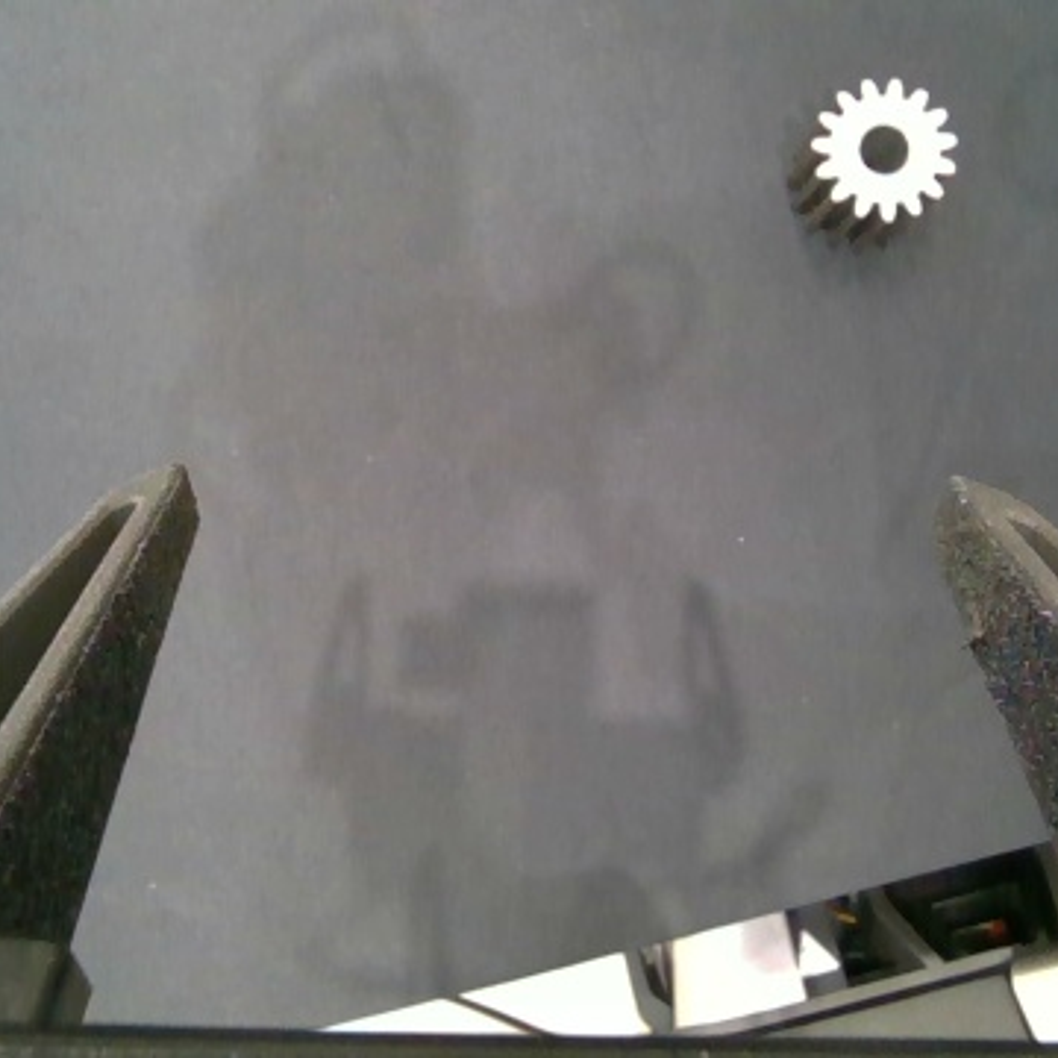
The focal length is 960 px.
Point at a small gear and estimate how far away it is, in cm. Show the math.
Pixel: (874, 166)
Edge pixels: (821, 134), (938, 196)
Span in pixels = √((938 - 821)² + (196 - 134)²) = 132 px
Actual span ≈ 3.9 cm
Distance = focal length · actual span / span in pixels = 960 · 3.9 / 132 = 28.4 cm
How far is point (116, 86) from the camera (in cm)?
30.5
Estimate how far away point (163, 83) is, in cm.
30.5
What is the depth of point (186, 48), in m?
0.306
